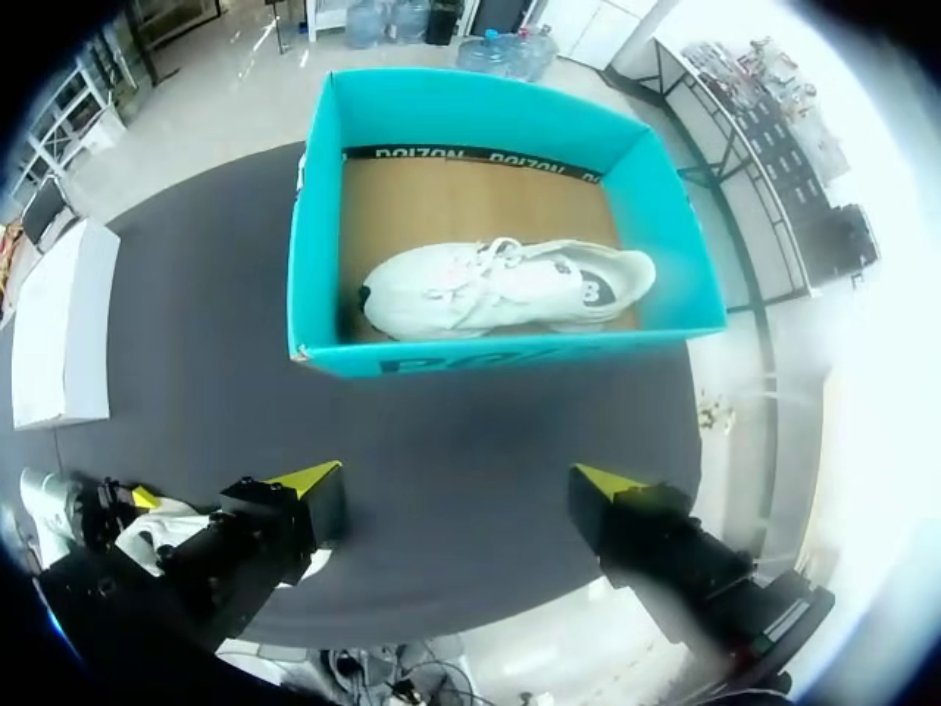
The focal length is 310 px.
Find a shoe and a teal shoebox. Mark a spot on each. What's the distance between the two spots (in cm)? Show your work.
Shoe: pixel (449, 290), depth ≈ 25.2 cm
Teal shoebox: pixel (374, 111), depth ≈ 25.5 cm
Offset in the image plane ≈ 23.4 cm
Depth offset = 25.5 - 25.2 = 0.3 cm
Total distance = sqrt(offset in the image plane^2 + depth offset^2) = sqrt(23.4^2 + 0.3^2) = 23.4 cm
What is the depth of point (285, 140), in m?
1.119
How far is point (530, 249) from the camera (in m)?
0.271
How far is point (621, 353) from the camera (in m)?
0.386
